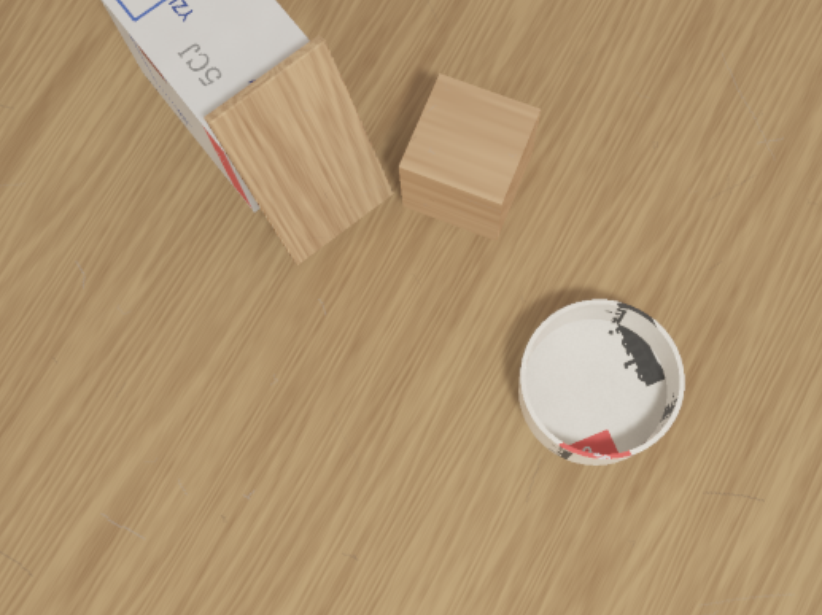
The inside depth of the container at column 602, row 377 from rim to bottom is 1.7 cm.
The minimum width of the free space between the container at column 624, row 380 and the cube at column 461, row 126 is 3.6 cm.
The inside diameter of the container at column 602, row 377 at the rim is 4.8 cm.
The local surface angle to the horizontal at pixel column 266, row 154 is 67 deg.
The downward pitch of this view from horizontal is 74 deg.
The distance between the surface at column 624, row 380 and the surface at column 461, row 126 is 9.9 cm.
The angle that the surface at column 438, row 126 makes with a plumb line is 90 deg.
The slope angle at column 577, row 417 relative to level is 0 deg.
